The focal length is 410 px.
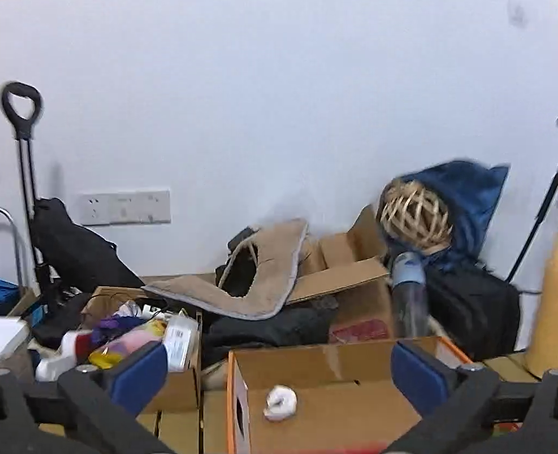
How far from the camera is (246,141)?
42.01 inches

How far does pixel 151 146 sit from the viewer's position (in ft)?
3.377

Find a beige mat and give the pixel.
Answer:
(251,276)

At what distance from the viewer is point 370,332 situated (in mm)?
748

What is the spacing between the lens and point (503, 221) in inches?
48.63

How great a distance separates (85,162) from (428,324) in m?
0.937

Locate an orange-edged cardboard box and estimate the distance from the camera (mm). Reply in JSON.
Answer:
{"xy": [326, 414], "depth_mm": 506}

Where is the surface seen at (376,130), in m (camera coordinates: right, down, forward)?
(0.279, -0.277, 1.117)

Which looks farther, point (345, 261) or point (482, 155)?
point (482, 155)

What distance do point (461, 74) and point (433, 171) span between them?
380mm

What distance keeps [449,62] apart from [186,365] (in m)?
1.140

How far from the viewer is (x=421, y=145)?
45.04 inches

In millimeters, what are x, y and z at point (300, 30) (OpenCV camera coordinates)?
(59, -548, 1034)

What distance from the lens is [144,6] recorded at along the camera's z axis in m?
0.950

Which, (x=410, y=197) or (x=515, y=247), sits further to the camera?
(x=515, y=247)

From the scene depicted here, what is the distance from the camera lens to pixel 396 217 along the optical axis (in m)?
1.036

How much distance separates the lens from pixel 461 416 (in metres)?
0.072

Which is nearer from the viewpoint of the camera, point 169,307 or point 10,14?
point 169,307

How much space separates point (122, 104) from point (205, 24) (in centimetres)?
31.0
